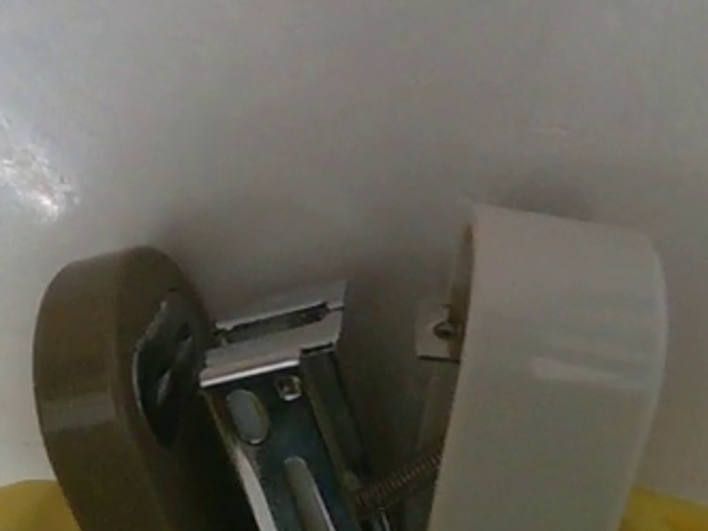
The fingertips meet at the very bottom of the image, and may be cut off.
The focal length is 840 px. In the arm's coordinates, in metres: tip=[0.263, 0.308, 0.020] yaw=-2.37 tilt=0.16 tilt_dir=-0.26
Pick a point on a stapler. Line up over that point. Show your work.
Stapler: pixel (317, 489)
Going straight down, the gripper lands at: (328, 521)
Offset right in the picture: about 0.000 m
Offset up in the picture: about 0.017 m
Picture right, in the arm's axes = (cos(yaw), sin(yaw)) = (cos(-2.37), sin(-2.37)) = (-0.717, -0.697)
Picture up, in the arm's axes = (-sin(yaw), cos(yaw)) = (0.697, -0.717)
Move = offset right * picture right + offset up * picture up = 0.000 * (-0.717, -0.697) + 0.017 * (0.697, -0.717) = (0.012, -0.012) m
New position = tip + move = (0.263, 0.308) + (0.012, -0.012) = (0.275, 0.296) m
Distance to move = sqrt(0.012^2 + (-0.012)^2) = 0.017 m
Lined up before moving (within 0.02 m)? 0.017 < 0.02, so yes
